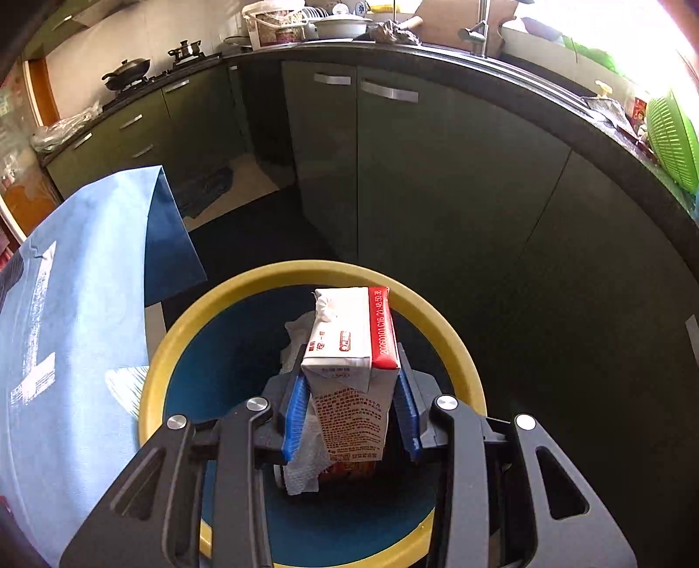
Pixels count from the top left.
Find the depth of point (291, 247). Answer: ~42.2 inches
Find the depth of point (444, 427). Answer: ~2.7 inches
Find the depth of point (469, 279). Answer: ~17.2 inches
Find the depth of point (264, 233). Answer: ~45.1 inches
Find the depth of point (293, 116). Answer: ~27.7 inches
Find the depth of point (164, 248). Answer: ~15.3 inches
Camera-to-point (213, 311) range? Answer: ~7.2 inches
